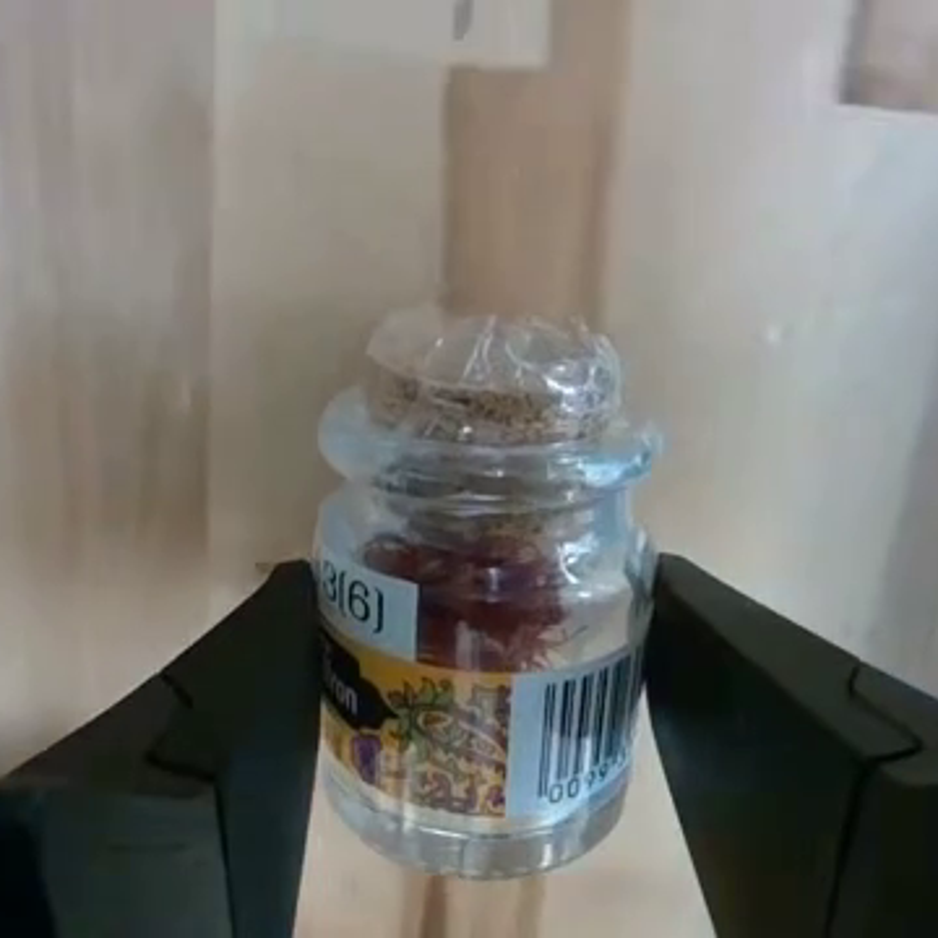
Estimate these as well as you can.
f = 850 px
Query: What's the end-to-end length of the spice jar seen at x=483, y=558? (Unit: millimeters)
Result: I'd say 61 mm.
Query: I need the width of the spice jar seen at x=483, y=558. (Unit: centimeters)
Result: That'd be about 3.5 cm.
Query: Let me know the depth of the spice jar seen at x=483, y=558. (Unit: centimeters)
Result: It's about 8.3 cm away.
